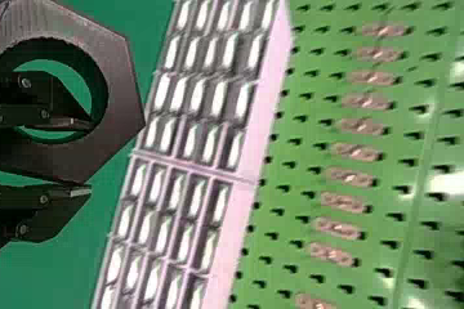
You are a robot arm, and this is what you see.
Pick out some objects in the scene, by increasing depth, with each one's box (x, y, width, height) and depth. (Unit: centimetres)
metallic rectangular piece: [184, 276, 24, 33], 45.2 cm
metallic rectangular piece: [122, 251, 22, 43], 49.9 cm
metallic rectangular piece: [211, 0, 24, 32], 50.7 cm
metallic rectangular piece: [321, 192, 46, 22], 51.9 cm
metallic rectangular piece: [115, 201, 22, 38], 52.0 cm
metallic rectangular piece: [326, 167, 50, 21], 52.2 cm
metallic rectangular piece: [331, 143, 51, 19], 52.5 cm
metallic rectangular piece: [308, 242, 48, 25], 52.6 cm
metallic rectangular piece: [338, 117, 49, 18], 52.7 cm
metallic rectangular piece: [313, 218, 49, 23], 52.8 cm
metallic rectangular piece: [349, 71, 47, 15], 53.0 cm
metallic rectangular piece: [159, 33, 27, 39], 53.1 cm
metallic rectangular piece: [342, 93, 50, 18], 53.2 cm
metallic rectangular piece: [356, 48, 46, 14], 53.5 cm
metallic rectangular piece: [360, 24, 49, 13], 55.0 cm

